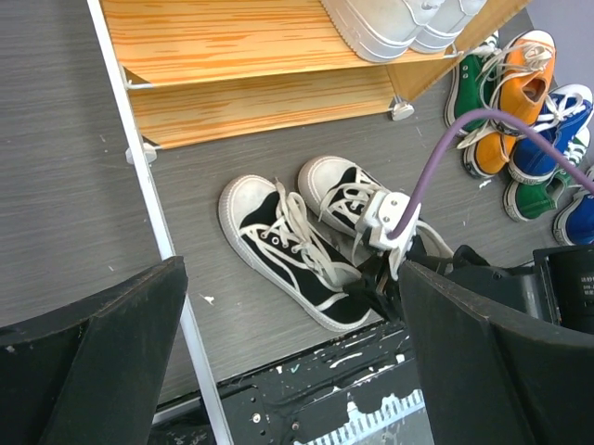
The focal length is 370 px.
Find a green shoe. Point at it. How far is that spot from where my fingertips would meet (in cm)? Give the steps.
Where the fingertips would meet: at (291, 265), depth ≈ 14.9 cm
Green shoe: at (465, 99), depth ≈ 60.2 cm
Ahead = object depth - fingertip depth = 60.2 - 14.9 = 45.3 cm
Right of the fingertips ≈ 28.3 cm
Down from the fingertips ≈ -22.4 cm
Total distance = √(ahead² + right² + down²) = √(45.3² + 28.3² + (-22.4)²) = 57.9 cm
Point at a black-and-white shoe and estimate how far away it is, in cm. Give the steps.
Position in the image: (269, 231)
Opposite edges: (235, 180), (349, 329)
Apparent size = √((349 - 235)² + (329 - 180)²) = 188 px
Physical size ≈ 24.3 cm
Distance = focal length × physical size / apparent size = 370 × 24.3 / 188 = 47.8 cm
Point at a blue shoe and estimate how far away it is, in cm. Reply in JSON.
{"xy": [566, 113], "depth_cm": 61.9}
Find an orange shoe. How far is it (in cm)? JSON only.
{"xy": [524, 64], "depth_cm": 59.7}
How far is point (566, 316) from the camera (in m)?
0.281
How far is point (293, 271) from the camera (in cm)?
46.0
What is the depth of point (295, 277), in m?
0.461
